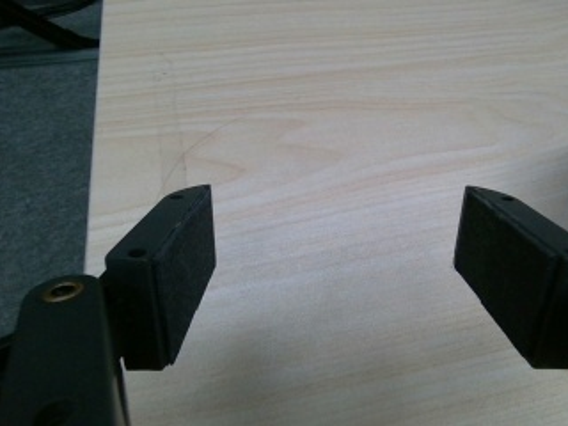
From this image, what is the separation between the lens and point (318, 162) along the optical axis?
16.6 centimetres

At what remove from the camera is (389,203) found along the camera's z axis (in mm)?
155

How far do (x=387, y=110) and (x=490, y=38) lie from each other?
0.09 meters

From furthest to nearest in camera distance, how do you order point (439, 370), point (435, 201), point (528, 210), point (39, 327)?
point (435, 201) → point (439, 370) → point (528, 210) → point (39, 327)

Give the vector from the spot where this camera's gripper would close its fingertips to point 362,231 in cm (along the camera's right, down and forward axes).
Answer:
(1.8, 1.2, 4.2)

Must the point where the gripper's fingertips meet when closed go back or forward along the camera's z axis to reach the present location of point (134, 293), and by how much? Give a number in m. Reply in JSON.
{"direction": "back", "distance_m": 0.035}

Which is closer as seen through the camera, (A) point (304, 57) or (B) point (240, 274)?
(B) point (240, 274)

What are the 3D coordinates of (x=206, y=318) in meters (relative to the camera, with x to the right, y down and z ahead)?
(-0.026, 0.036, 0.133)

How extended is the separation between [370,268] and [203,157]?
85 mm

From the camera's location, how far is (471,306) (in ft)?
0.43

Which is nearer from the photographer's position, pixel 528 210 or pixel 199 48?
pixel 528 210

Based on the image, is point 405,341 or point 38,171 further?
point 38,171

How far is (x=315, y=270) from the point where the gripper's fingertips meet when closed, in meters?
0.04

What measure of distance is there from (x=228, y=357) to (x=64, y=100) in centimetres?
140.8

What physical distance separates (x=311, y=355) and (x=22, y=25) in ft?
5.51

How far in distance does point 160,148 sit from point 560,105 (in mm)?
195

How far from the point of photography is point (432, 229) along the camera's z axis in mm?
148

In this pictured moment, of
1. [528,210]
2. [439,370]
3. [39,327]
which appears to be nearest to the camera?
[39,327]

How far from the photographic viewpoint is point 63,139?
3.932 feet

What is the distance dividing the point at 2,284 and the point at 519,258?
1.15 m

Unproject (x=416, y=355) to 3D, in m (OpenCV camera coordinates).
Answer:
(0.044, 0.047, 0.124)

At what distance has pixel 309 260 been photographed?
0.14 m

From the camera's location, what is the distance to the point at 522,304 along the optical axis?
0.08 m

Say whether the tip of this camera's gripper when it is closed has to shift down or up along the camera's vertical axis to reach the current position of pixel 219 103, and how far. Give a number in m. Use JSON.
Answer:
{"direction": "up", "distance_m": 0.047}

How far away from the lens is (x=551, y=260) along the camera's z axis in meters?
0.07

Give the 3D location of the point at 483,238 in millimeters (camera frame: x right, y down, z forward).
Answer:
(49, 6, 91)

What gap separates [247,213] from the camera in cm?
15.4
